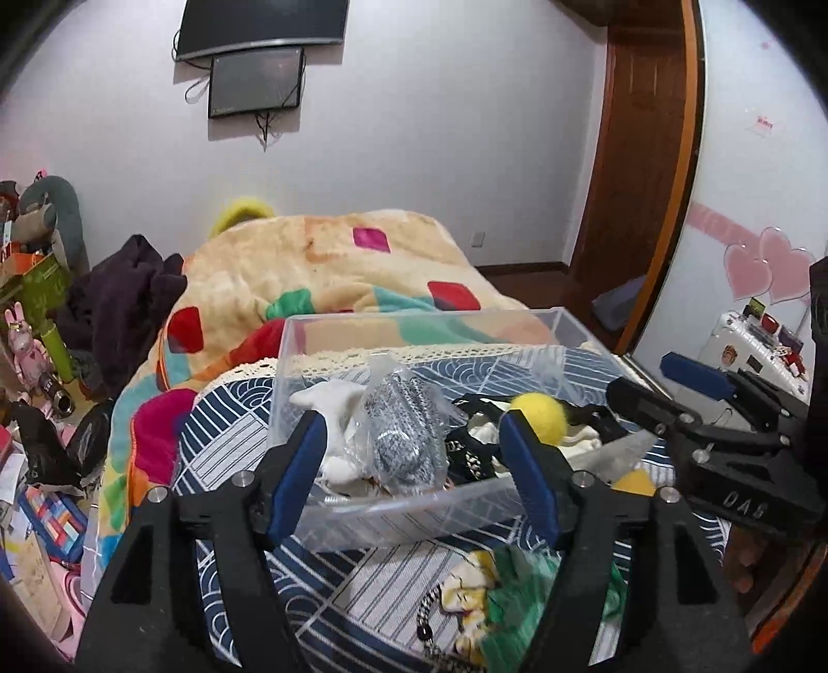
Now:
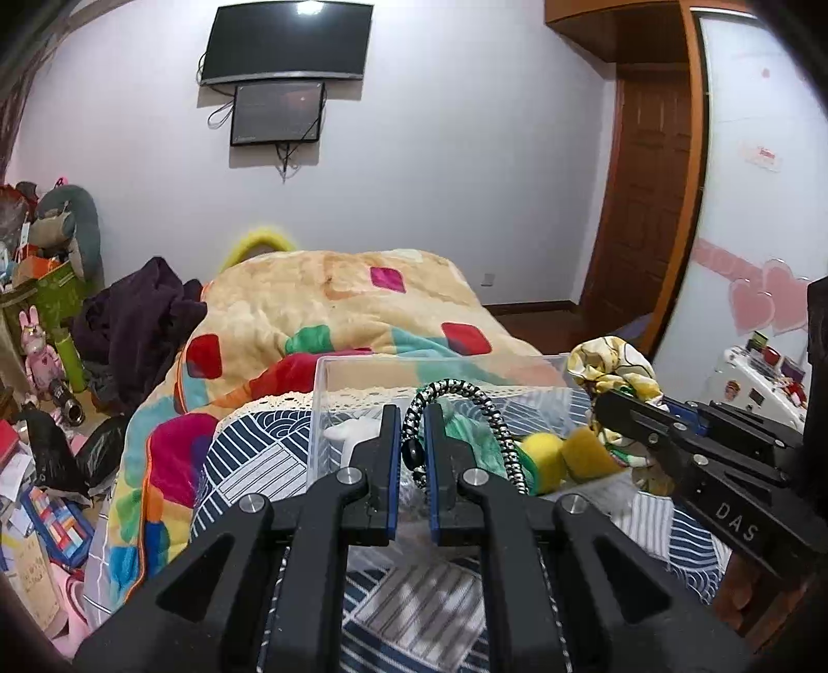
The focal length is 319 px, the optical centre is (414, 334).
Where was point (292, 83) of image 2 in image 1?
[270, 51]
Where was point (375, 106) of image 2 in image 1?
[356, 69]
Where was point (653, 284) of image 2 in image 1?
[646, 247]
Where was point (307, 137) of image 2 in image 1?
[287, 104]
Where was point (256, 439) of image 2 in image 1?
[229, 410]
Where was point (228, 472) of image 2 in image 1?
[200, 448]
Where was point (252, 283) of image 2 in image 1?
[232, 252]
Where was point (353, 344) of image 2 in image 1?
[335, 306]
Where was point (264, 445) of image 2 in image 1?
[237, 417]
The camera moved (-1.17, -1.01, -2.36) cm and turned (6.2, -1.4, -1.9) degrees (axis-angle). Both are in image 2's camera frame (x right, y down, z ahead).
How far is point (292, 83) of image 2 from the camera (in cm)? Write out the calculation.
Match in image 1: (270, 51)
Lens distortion: too large to triangulate
Depth by eye: about 93.7 cm
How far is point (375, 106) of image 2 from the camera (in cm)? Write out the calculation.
Match in image 1: (356, 69)
Lens distortion: too large to triangulate
Depth by eye: about 117.2 cm
